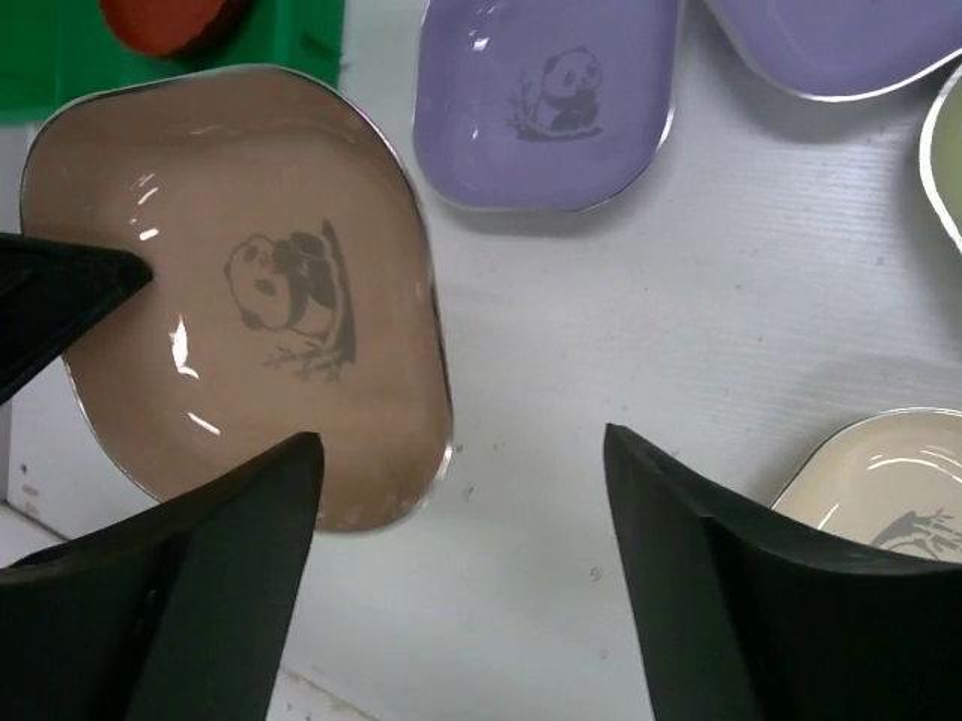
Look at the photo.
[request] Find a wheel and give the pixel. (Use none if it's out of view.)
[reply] none
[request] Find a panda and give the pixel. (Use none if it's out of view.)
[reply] (541, 98)
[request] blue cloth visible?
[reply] No
